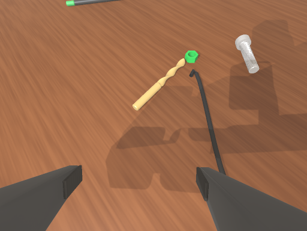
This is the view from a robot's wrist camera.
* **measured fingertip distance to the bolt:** 0.169 meters
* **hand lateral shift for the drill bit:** right: 0.013 meters
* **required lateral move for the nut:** right
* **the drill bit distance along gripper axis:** 0.070 meters
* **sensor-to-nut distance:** 0.197 meters
